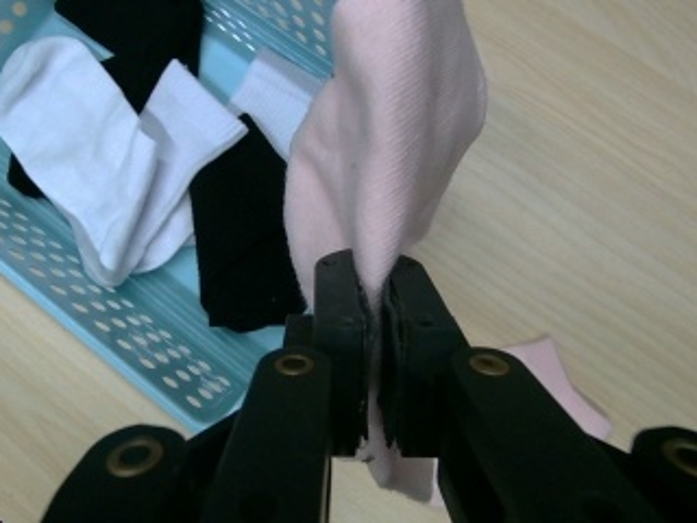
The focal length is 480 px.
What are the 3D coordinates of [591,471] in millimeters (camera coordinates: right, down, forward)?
(26, 23, 52)

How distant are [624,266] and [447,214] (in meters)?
0.111

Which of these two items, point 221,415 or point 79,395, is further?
point 79,395

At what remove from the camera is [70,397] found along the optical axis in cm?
29.6

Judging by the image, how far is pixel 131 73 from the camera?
29.7 centimetres

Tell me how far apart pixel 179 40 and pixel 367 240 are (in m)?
0.269

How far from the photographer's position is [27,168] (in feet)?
0.951

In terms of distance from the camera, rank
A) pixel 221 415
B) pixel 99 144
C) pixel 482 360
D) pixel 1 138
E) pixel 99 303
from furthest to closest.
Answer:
1. pixel 1 138
2. pixel 99 144
3. pixel 99 303
4. pixel 221 415
5. pixel 482 360

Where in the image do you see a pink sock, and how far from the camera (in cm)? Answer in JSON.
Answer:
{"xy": [386, 153], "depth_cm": 8.8}

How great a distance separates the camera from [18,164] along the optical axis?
0.295 meters

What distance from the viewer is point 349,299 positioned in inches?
3.43

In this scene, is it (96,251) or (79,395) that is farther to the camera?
(79,395)

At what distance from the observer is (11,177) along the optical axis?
29.1 centimetres

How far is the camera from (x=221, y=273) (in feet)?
0.906

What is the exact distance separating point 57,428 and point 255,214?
0.190 metres

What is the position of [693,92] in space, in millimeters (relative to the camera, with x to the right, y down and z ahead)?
(215, -106, 305)

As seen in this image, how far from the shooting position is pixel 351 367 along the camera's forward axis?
79 millimetres

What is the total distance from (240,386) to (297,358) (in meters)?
0.223
